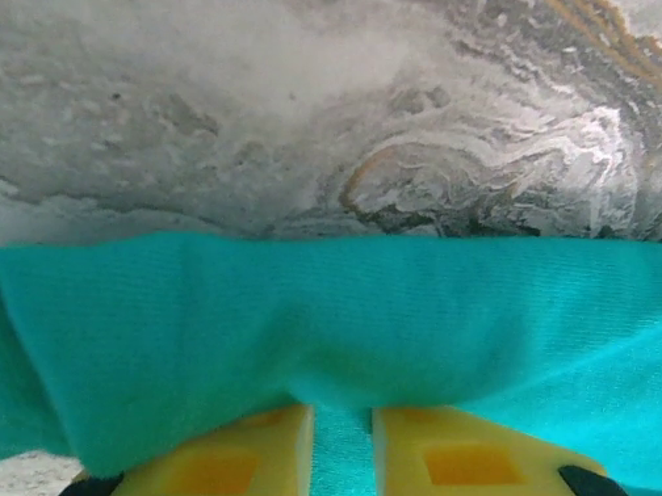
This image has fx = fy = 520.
Which sits further from the lens, the point at (239, 483) or the point at (577, 403)?
The point at (577, 403).

What's the distance from my viewpoint to the point at (216, 225) (metres)?
0.063 m.

distance camera the point at (532, 475)
[metres]
0.062 m.

The point at (449, 479) closer than 0.035 m to the lens?
No.

What is the true 3D distance from the point at (133, 383) to the point at (449, 479) (metres)?
0.044 m.

Depth to the point at (133, 383), please. [metres]
0.058 m.

Could you work out the distance between the point at (216, 225) and the point at (577, 403) (metres)?
0.080 m.

From the viewpoint of this shot, is the point at (420, 398) under 0.2 m away?
Yes.

